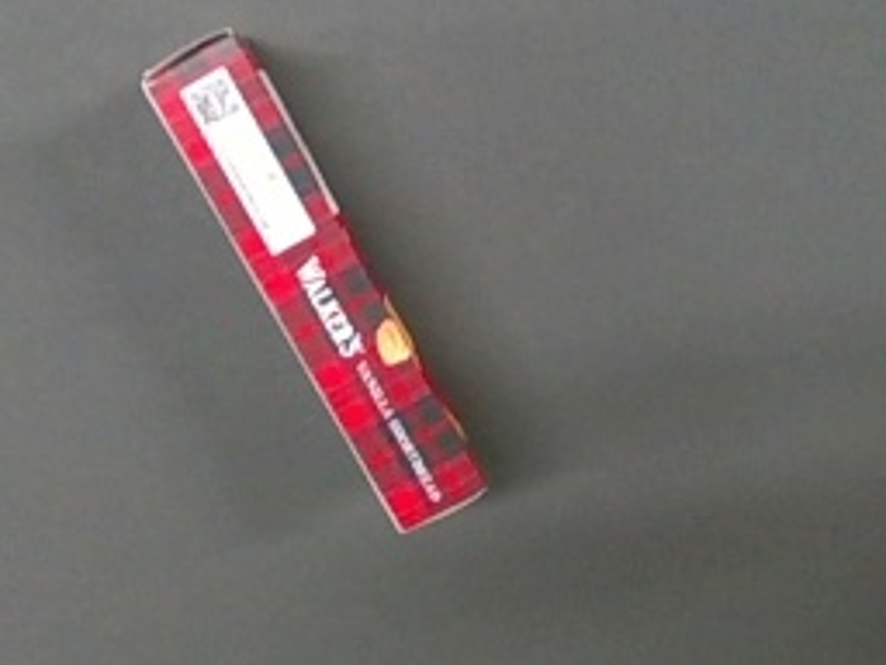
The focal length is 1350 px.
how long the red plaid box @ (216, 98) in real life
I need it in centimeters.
22.1
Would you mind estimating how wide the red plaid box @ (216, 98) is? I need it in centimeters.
4.1
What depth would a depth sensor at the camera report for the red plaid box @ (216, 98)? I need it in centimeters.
51.9
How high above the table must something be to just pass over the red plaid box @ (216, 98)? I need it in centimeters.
9.8
